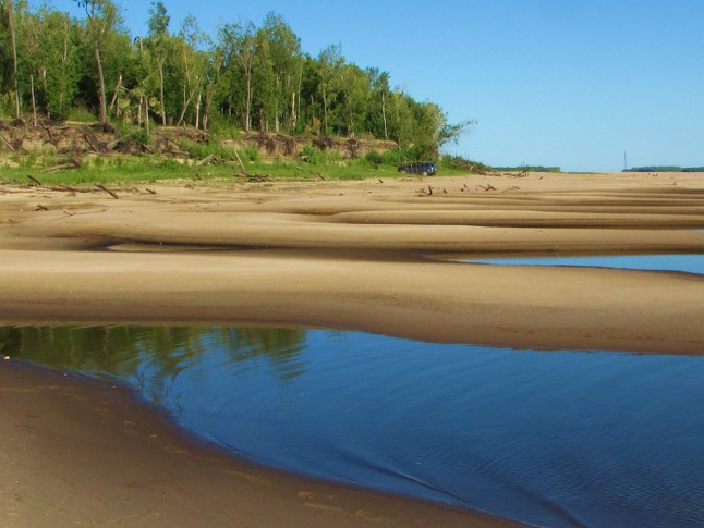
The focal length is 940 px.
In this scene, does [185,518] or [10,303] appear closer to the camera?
[185,518]

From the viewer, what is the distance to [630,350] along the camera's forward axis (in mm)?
11026

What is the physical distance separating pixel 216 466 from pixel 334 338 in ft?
17.8

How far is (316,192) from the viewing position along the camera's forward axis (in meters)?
47.3

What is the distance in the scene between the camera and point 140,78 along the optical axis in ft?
255

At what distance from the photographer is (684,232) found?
87.7 feet

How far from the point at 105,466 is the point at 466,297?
7905mm

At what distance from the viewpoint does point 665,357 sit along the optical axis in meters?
10.7

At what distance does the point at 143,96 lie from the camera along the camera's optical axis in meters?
77.7

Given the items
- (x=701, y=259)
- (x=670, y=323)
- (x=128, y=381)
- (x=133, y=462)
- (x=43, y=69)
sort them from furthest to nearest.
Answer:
(x=43, y=69), (x=701, y=259), (x=670, y=323), (x=128, y=381), (x=133, y=462)

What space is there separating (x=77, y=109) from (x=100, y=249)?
57989 mm

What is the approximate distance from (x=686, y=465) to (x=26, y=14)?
241 feet

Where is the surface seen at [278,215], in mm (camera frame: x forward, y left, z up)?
(30860, 2384, 1603)

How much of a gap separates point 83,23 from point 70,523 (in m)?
75.7

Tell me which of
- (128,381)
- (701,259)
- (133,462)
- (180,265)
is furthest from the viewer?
(701,259)

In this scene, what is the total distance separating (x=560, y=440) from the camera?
765 centimetres

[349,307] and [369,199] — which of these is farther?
[369,199]

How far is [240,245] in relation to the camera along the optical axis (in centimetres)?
2194

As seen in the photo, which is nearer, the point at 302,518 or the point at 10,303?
the point at 302,518

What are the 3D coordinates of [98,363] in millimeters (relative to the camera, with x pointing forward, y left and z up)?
(10471, 2759, -1080)

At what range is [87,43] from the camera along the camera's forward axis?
73.3 meters

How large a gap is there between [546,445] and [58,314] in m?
8.04

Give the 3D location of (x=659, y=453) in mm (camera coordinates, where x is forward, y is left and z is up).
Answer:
(7285, -2404, -1480)
